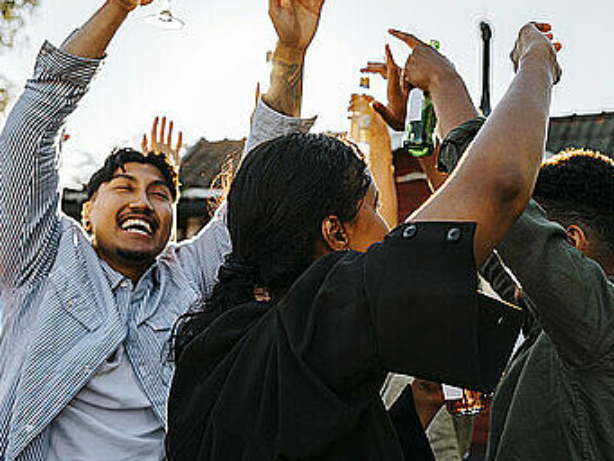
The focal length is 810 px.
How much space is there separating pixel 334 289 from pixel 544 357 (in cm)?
75

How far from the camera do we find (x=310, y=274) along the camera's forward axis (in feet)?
4.02

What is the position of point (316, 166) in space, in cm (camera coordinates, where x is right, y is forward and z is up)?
(2, 138, 11)

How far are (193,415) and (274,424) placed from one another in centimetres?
25

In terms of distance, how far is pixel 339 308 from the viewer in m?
1.15

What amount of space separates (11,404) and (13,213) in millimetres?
476

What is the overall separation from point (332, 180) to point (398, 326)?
0.37 metres

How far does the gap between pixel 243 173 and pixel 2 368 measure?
3.59ft

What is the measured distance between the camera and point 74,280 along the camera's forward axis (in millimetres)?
2249

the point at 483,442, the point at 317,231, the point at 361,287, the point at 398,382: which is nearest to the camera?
the point at 361,287

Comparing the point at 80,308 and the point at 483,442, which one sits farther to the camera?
the point at 483,442

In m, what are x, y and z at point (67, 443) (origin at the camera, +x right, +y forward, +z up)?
(-0.60, 2.10, -0.54)

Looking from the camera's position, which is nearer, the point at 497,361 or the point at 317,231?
the point at 497,361

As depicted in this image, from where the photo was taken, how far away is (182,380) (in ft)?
4.87

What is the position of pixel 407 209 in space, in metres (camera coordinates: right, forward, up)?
(1.28, 10.22, 0.26)

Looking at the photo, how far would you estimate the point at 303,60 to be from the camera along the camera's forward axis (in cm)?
236

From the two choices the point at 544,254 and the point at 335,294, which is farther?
the point at 544,254

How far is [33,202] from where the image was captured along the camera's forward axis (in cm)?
211

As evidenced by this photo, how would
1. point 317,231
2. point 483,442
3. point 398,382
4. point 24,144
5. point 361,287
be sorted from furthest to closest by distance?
point 483,442 > point 398,382 > point 24,144 > point 317,231 > point 361,287

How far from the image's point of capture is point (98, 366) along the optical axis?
2.12 metres

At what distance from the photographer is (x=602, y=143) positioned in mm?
12045

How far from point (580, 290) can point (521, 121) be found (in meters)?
0.42

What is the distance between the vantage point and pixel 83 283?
226 centimetres
